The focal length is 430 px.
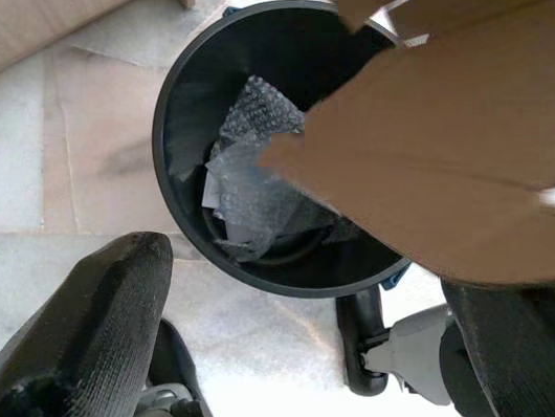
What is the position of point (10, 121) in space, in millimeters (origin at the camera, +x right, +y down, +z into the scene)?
(-393, -129, 628)

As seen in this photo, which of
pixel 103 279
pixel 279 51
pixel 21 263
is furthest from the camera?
pixel 21 263

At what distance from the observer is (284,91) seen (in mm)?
558

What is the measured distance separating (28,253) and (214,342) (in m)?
0.293

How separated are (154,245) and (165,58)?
65.7 centimetres

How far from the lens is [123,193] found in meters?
0.634

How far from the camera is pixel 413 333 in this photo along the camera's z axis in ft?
1.440

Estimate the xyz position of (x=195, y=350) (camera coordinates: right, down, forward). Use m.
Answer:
(-0.119, 0.206, 0.610)

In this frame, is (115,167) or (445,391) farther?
(115,167)

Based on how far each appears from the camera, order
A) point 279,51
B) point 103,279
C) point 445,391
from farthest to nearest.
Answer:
point 279,51 > point 445,391 > point 103,279

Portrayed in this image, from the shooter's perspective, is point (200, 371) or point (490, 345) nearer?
point (490, 345)

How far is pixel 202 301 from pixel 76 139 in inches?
12.06

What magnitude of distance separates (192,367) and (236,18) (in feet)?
1.491

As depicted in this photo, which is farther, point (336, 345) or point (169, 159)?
point (336, 345)

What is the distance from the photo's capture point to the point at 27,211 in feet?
2.004

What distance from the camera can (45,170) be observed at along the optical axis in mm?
624

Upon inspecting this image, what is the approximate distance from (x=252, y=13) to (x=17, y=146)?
1.407 feet

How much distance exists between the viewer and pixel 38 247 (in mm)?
604

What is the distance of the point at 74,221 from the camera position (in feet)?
2.026

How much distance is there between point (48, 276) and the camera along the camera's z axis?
60.0 cm

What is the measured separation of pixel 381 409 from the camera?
2.087 ft

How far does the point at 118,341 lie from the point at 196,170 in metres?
0.517

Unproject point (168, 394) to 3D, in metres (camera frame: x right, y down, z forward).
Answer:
(-0.090, 0.154, 0.348)
